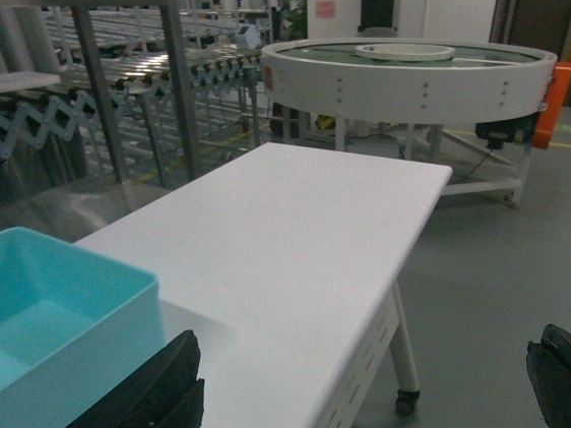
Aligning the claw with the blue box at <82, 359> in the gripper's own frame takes 20.2 centimeters to the left and 17.0 centimeters down.
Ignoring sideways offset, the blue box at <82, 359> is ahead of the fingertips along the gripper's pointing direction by 15.6 centimeters.
